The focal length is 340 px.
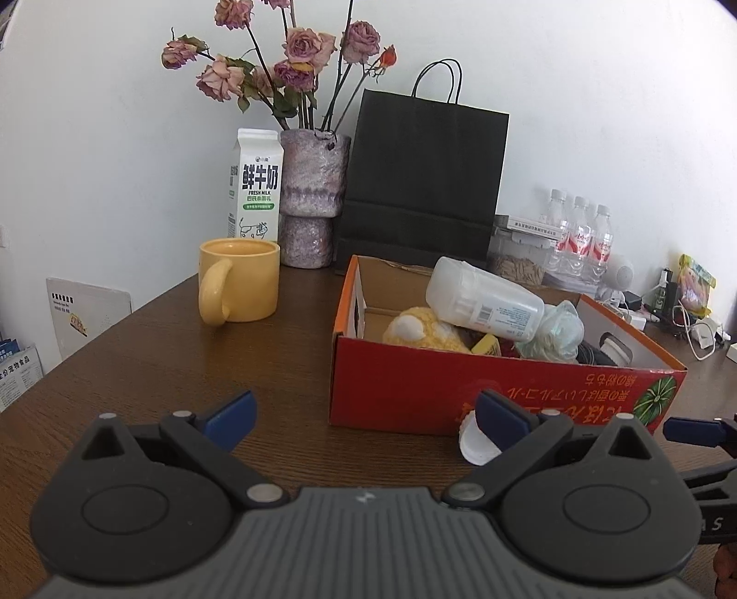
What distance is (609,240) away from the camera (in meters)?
0.597

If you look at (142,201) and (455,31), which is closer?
(455,31)

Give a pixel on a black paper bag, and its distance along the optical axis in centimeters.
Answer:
[424,175], 53.0 centimeters

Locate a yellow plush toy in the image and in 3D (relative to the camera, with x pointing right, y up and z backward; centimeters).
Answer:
(424, 332), at (4.3, -1.8, -25.3)

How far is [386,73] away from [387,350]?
0.600 meters

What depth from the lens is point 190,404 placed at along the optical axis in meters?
0.221

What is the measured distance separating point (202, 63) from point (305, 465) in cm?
80.1

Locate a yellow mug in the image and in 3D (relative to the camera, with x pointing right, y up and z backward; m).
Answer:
(240,281), at (-0.131, 0.027, -0.340)

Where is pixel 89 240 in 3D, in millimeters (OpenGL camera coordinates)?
(-768, 186, -708)

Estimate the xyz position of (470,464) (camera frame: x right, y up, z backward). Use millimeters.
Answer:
(69, -104, -204)

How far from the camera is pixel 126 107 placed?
0.584 m

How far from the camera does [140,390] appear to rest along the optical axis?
0.221m

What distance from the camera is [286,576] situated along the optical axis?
0.123 ft

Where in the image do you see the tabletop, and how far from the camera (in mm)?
(152, 369), 250 mm

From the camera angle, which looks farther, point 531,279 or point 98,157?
point 98,157

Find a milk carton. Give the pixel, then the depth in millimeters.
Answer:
(254, 184), 489 millimeters

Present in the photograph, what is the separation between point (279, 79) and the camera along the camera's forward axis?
0.456m

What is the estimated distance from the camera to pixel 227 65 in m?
0.387

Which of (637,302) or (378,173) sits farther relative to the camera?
(637,302)

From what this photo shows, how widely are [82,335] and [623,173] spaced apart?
1.550m

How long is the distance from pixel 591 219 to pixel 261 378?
2.327 feet

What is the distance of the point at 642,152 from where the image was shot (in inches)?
21.81
